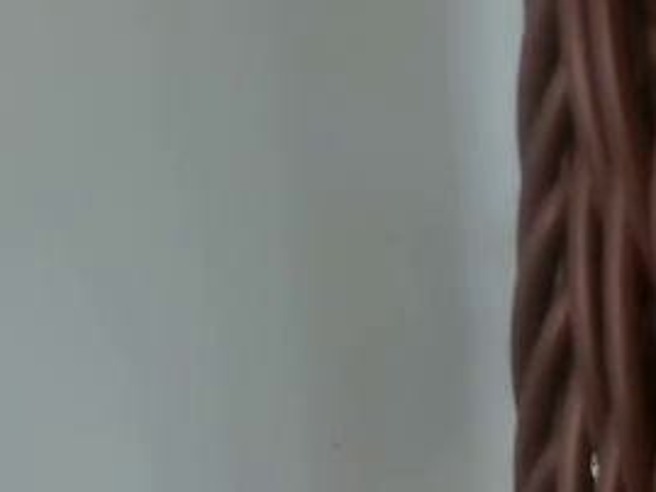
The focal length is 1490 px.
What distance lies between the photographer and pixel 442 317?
32.9cm

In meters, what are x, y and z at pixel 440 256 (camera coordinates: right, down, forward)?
(0.024, 0.002, 0.328)

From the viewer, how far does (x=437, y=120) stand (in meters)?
0.325

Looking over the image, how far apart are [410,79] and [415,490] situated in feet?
0.292

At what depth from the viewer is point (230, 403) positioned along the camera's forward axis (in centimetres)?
29.9

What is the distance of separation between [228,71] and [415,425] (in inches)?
3.50

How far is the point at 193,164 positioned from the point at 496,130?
7.7cm

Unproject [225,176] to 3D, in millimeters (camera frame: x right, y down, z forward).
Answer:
(-20, -14, 295)

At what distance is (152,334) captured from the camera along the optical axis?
0.287 metres

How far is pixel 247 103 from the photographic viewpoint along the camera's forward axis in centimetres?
29.7

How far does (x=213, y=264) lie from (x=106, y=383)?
0.032m

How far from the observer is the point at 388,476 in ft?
1.060

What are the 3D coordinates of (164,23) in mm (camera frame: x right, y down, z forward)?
(-31, -42, 285)

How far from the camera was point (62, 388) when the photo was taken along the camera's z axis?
0.908 ft

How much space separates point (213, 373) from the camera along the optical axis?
296 mm

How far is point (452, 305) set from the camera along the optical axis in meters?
0.330

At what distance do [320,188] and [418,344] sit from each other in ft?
0.141
